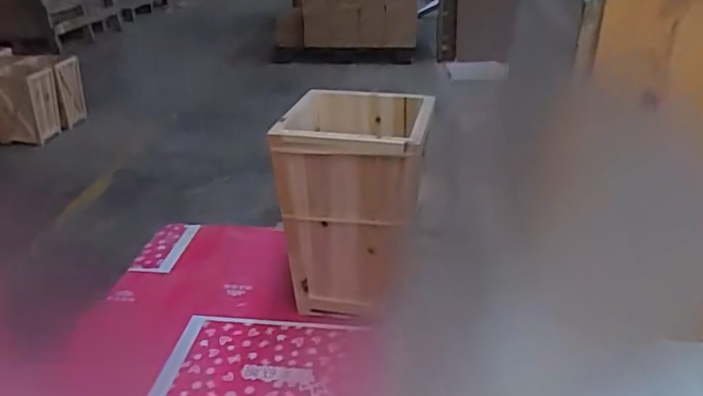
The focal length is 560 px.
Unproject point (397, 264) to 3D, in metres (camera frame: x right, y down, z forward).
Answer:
(0.081, 0.117, 0.983)

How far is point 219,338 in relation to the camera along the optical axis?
102.8 cm

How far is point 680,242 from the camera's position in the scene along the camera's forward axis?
59.6 cm

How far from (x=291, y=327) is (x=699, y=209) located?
706 millimetres

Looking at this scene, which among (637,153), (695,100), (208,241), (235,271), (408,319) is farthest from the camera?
(208,241)

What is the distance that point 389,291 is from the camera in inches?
39.59

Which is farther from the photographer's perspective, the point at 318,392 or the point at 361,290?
the point at 361,290

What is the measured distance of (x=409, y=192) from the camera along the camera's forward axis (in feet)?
2.952

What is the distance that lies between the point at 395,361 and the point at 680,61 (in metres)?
0.625

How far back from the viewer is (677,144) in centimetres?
54.3

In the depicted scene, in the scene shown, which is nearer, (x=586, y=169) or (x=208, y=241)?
(x=586, y=169)

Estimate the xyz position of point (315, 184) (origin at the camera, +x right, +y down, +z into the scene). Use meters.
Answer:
(-0.060, -0.023, 0.921)

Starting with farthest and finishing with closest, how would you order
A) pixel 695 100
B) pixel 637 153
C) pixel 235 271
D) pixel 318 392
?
pixel 235 271 → pixel 318 392 → pixel 637 153 → pixel 695 100

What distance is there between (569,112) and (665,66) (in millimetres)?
94

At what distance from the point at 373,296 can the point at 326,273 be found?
0.095 m

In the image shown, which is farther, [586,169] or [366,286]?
[366,286]

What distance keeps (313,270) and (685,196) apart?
626 millimetres

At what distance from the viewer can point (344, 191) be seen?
0.919 metres

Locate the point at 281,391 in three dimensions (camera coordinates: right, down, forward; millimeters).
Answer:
(-115, 318, 917)

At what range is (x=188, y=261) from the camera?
1.232m

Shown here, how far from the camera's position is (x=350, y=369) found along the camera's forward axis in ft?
3.093

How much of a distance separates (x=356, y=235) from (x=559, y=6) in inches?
18.89

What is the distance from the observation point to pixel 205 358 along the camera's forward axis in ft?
3.225
